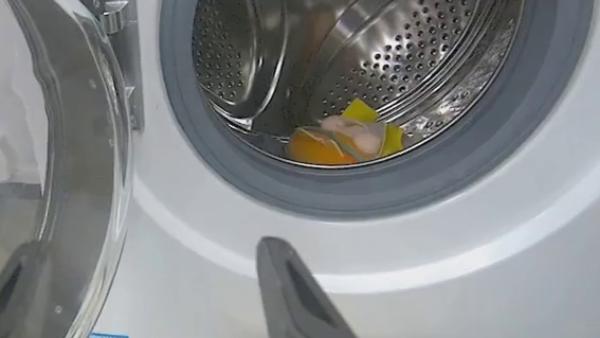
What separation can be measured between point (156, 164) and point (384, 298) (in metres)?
0.274

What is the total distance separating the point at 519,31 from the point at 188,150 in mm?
299

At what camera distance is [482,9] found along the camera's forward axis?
0.759 m

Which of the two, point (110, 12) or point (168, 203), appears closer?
point (110, 12)

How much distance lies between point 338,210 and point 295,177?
0.053m

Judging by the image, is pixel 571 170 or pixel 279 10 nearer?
pixel 571 170

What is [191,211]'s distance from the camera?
53.1 centimetres

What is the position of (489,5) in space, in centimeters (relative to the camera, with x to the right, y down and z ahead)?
(22.9, -20.1, 74.5)

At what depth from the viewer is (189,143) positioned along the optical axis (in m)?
0.498

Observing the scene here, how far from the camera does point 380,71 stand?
2.815 ft

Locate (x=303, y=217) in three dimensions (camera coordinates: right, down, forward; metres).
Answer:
(0.002, 0.050, 0.542)

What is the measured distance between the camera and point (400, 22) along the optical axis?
831mm

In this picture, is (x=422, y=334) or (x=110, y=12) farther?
(x=422, y=334)

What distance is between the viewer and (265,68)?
86.3 centimetres

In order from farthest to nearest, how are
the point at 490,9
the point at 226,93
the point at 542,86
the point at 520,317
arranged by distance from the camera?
the point at 226,93 → the point at 490,9 → the point at 520,317 → the point at 542,86

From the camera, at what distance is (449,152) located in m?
0.537

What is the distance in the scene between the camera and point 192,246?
533 mm

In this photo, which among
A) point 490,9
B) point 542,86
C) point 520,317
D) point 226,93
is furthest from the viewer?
point 226,93

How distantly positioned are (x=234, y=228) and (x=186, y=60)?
181 millimetres

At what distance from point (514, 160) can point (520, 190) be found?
0.102ft

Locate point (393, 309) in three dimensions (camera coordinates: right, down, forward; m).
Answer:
(0.096, 0.150, 0.577)

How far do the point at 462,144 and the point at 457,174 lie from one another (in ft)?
0.092

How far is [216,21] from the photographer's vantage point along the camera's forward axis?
80.5 centimetres
